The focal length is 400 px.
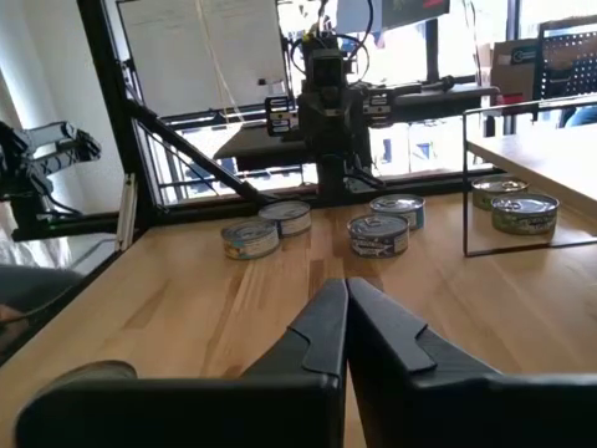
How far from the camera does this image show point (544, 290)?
1.359 ft

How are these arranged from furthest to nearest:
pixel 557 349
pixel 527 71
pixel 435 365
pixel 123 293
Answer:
pixel 527 71
pixel 123 293
pixel 557 349
pixel 435 365

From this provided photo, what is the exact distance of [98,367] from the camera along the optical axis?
347 millimetres

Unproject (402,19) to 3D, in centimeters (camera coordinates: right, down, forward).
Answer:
(28.0, -55.0, 107.4)

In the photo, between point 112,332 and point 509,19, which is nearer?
point 112,332

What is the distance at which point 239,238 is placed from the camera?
58.7 centimetres

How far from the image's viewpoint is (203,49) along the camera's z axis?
7.330ft

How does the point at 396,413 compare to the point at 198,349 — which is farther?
the point at 198,349

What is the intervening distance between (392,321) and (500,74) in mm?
2088

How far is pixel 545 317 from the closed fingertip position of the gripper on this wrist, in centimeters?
35.1

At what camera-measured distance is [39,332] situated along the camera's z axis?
1.549ft

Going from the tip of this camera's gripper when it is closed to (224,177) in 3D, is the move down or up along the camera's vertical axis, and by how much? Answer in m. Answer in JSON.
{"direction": "up", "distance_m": 0.104}

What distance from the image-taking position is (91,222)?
80.3cm

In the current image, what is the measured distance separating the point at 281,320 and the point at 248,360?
64 millimetres

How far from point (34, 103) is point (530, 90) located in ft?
8.744

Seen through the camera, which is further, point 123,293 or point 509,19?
point 509,19

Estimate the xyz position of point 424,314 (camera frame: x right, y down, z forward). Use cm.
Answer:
(12.9, 9.2, 40.6)

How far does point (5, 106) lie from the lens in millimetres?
2124

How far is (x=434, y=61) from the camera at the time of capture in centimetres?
147.0

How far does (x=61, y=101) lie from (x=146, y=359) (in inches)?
107.75

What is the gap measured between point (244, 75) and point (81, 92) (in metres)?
1.117

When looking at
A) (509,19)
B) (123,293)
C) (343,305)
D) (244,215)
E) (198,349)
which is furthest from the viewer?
(509,19)

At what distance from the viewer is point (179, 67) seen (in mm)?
2311

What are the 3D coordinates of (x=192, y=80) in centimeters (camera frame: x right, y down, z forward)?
(-60.2, -81.6, 231.2)

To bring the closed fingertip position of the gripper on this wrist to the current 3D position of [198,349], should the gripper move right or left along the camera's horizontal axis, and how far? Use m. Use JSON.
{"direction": "left", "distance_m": 0.113}

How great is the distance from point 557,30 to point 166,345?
7.188ft

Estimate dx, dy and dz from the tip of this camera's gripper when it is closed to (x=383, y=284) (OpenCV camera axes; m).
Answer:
(0.086, 0.052, 0.361)
